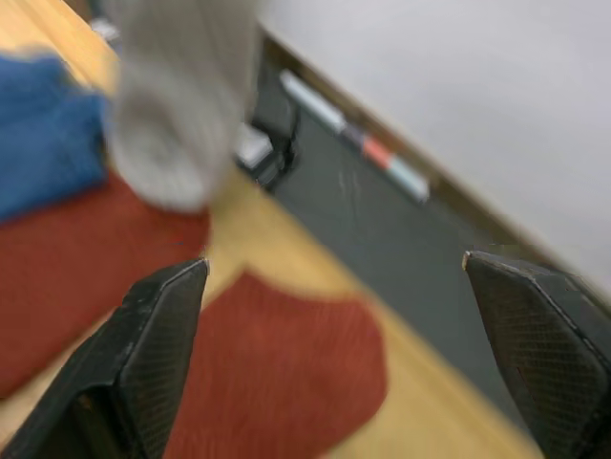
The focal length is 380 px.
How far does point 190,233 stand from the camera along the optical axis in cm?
19.9

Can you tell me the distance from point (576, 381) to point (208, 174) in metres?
0.170

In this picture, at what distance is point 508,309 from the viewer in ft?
0.266

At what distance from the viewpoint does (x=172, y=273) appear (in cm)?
8.5

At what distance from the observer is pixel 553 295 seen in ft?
0.234

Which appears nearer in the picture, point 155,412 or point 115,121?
point 155,412

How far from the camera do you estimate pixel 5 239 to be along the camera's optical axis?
0.593 feet

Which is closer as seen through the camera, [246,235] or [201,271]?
[201,271]

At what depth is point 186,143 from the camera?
0.192 m

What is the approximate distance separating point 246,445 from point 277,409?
0.018 meters

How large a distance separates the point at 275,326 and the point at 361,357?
0.043m

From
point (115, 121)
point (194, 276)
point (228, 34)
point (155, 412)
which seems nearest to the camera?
point (155, 412)

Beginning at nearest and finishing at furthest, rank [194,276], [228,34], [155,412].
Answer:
1. [155,412]
2. [194,276]
3. [228,34]

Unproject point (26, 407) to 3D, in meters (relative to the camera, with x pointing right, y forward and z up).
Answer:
(-0.119, 0.155, -0.077)

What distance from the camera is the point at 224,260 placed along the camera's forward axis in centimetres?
20.2

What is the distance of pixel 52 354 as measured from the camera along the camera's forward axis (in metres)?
0.162

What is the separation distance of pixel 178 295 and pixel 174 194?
12.7 cm

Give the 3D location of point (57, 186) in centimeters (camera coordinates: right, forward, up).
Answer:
(-13.5, 19.8, 2.1)

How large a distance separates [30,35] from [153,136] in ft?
0.589

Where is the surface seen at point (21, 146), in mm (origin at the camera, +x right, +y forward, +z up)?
(-165, 211, 46)

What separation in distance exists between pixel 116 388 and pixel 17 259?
0.534ft

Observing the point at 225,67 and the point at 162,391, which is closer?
the point at 162,391

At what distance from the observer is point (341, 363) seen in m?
0.173
